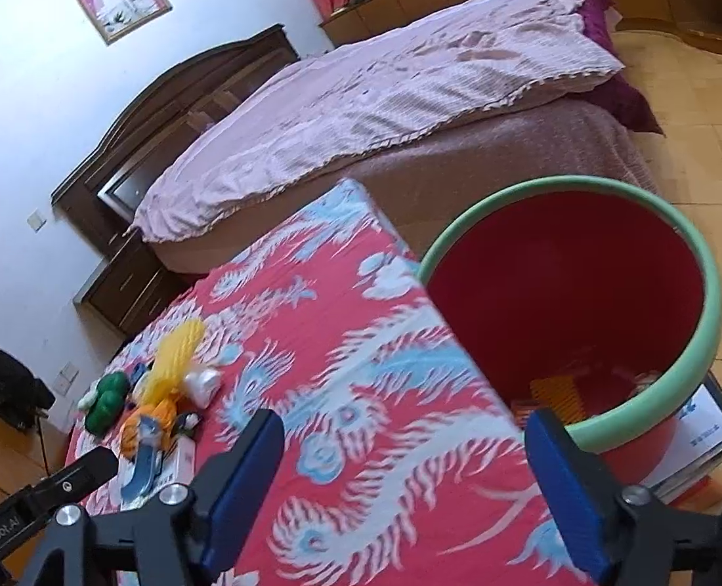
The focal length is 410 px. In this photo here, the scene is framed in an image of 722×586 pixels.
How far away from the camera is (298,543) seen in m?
0.192

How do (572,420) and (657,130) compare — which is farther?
(657,130)

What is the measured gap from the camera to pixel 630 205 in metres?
0.267

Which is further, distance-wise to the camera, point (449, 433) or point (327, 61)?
point (327, 61)

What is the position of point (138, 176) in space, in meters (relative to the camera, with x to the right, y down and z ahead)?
(-1.235, -0.642, 1.918)

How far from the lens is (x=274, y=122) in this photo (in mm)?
1610

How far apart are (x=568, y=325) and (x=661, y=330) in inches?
4.31

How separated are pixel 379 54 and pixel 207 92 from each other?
4.216 feet

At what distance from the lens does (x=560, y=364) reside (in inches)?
17.01

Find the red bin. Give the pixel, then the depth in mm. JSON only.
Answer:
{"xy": [565, 281], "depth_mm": 364}

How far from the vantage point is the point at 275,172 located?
1062 millimetres

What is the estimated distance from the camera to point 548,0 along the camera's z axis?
0.966 m

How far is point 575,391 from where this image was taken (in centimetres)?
40.8

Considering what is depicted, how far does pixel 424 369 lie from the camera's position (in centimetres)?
22.9

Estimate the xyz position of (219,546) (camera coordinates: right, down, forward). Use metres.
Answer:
(-0.031, 0.051, 0.067)

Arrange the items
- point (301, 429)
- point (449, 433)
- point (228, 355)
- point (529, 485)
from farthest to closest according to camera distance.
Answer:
point (228, 355)
point (301, 429)
point (449, 433)
point (529, 485)

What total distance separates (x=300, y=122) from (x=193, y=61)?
4.958ft

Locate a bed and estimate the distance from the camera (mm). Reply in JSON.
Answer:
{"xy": [401, 97], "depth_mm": 794}

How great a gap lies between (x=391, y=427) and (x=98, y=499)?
1.205 ft
